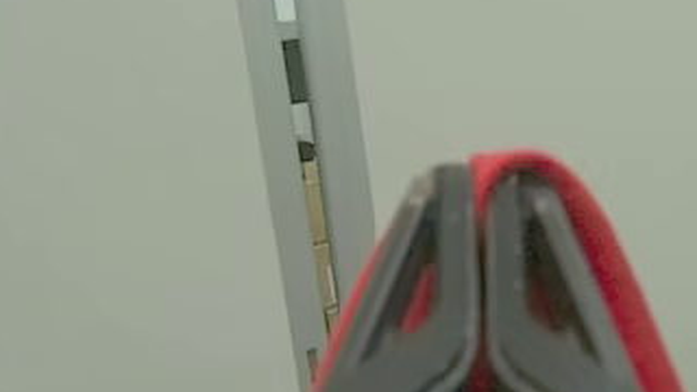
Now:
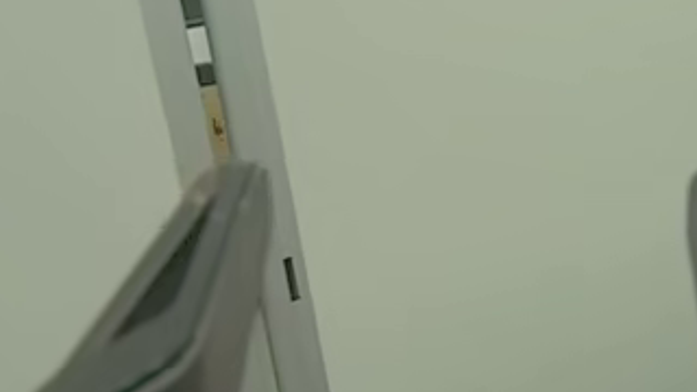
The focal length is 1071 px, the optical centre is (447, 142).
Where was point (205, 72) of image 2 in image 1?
[307, 149]
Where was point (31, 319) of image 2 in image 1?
[129, 379]
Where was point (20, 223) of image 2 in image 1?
[126, 287]
